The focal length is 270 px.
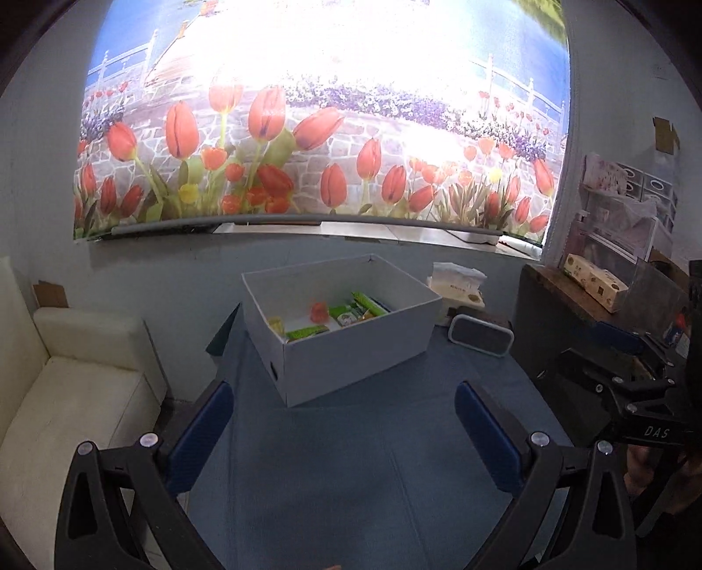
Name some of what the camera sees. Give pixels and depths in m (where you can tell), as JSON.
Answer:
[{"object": "blue table", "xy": [373, 461], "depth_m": 0.298}, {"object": "white box", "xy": [347, 325]}]

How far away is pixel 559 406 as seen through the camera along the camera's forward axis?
1036 mm

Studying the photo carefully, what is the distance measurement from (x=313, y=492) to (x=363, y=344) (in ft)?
0.686

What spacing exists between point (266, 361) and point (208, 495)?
22.2 centimetres

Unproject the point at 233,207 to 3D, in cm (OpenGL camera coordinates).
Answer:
(-25.2, 21.3, -53.7)

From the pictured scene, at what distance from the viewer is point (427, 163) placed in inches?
22.44

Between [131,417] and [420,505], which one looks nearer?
[420,505]

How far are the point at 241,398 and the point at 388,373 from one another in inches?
9.49

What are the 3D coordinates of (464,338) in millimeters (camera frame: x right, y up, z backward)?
(243, -73, -514)

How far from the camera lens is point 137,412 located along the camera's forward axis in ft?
1.900

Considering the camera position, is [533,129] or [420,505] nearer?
[420,505]

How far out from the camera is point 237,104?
415 millimetres

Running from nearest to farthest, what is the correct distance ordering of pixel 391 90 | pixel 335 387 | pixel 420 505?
pixel 420 505 < pixel 335 387 < pixel 391 90

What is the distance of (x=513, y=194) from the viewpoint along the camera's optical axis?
0.655m

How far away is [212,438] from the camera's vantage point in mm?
84

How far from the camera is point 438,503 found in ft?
0.802

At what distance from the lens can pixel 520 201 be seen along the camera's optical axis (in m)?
0.672

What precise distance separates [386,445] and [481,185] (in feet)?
2.220
